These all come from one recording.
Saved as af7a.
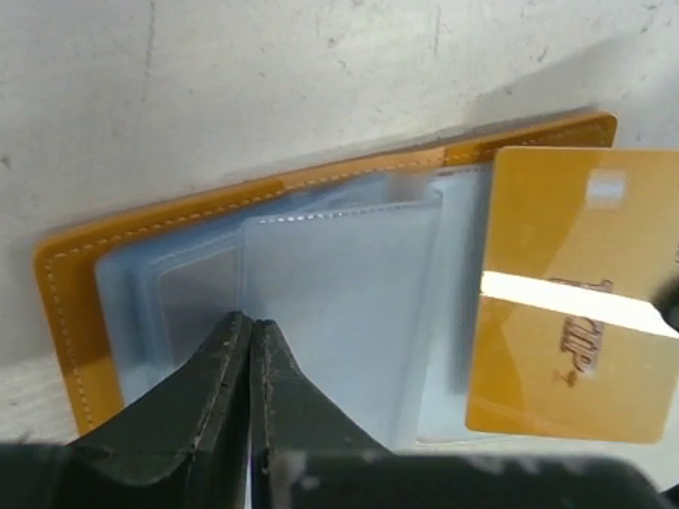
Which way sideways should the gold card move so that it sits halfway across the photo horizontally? left
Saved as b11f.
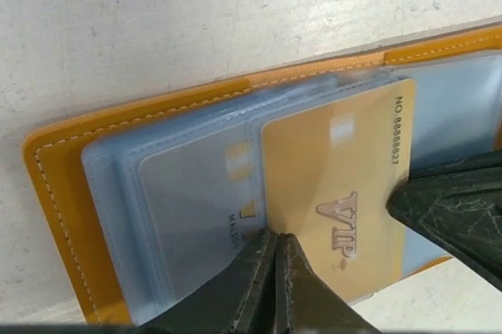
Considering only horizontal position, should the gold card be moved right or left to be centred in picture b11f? left
